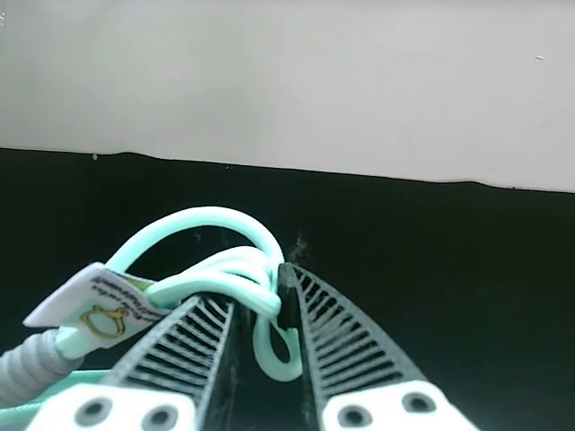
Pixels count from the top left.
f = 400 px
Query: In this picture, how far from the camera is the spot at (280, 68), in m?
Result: That's 0.349 m.
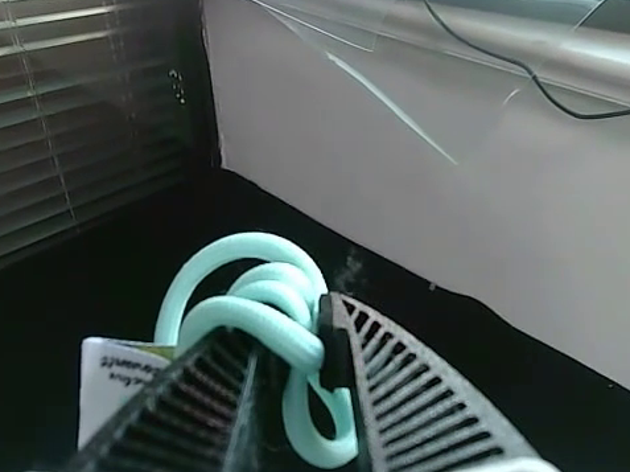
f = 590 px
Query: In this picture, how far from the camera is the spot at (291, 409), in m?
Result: That's 0.131 m.
